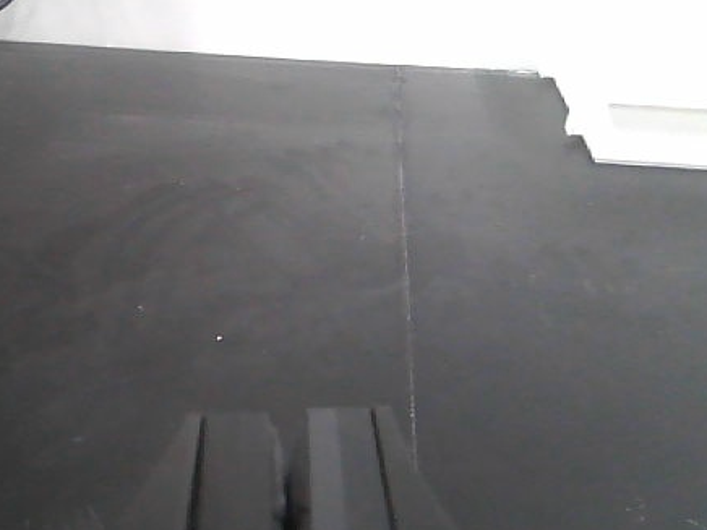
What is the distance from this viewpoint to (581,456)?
1.113 ft

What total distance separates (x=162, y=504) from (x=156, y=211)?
421mm

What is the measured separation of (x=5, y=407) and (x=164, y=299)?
0.340ft

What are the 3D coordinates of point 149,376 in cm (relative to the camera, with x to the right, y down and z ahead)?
(-9.3, 5.2, 35.9)

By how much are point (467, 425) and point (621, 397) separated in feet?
0.251

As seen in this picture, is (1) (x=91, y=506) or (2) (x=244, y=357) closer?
(1) (x=91, y=506)

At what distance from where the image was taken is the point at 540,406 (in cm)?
36.5

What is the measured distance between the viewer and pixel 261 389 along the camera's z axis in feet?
1.175

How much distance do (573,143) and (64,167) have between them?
1.232 feet

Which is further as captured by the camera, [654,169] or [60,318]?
[654,169]

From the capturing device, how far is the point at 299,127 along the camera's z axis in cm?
62.5

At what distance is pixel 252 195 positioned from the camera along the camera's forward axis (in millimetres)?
522

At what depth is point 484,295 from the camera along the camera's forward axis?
0.438 metres

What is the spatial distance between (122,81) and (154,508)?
0.654 metres

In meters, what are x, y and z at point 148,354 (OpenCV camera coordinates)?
(-0.098, 0.043, 0.373)

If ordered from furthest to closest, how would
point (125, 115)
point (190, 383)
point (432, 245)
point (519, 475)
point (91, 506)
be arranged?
point (125, 115), point (432, 245), point (190, 383), point (519, 475), point (91, 506)

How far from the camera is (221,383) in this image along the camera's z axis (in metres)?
0.359

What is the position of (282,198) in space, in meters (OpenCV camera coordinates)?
(-0.046, -0.043, 0.520)

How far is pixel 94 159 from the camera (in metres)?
0.553

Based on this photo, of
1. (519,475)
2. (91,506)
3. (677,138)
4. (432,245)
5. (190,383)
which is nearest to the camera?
(91,506)

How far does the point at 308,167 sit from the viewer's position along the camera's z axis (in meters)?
0.565

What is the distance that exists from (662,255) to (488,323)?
0.137m

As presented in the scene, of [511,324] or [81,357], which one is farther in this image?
[511,324]
